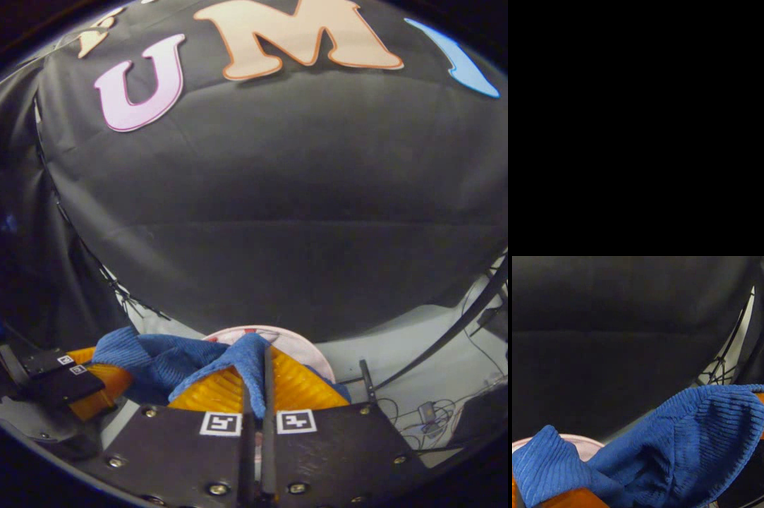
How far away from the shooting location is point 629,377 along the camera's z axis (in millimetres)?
589

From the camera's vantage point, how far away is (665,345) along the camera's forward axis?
0.560 metres

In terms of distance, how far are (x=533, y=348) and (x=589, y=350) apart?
0.432 ft

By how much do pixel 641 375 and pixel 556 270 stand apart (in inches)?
14.87

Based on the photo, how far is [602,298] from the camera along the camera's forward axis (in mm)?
415

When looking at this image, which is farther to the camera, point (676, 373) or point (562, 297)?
point (676, 373)

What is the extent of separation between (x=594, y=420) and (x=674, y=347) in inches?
14.12

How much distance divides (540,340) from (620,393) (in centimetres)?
30.1

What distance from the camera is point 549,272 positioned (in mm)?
332

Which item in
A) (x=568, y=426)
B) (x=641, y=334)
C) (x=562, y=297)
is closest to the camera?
(x=562, y=297)

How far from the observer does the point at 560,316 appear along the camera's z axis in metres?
0.398

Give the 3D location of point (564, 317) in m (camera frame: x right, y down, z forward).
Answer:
(-0.147, -0.156, 0.404)

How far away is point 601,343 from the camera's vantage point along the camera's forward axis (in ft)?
1.579

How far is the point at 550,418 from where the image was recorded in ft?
1.929

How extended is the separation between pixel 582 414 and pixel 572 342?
28.2 centimetres

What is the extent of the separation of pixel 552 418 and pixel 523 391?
6.11 inches

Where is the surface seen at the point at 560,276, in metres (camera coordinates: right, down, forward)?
(-0.129, -0.237, 0.347)

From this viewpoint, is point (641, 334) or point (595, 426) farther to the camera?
point (595, 426)

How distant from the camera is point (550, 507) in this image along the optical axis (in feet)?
0.285

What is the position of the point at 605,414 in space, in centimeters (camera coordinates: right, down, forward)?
(-10.1, 11.8, 67.0)

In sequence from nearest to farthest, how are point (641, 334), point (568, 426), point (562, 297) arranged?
point (562, 297)
point (641, 334)
point (568, 426)

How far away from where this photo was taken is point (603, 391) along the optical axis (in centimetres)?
58.9
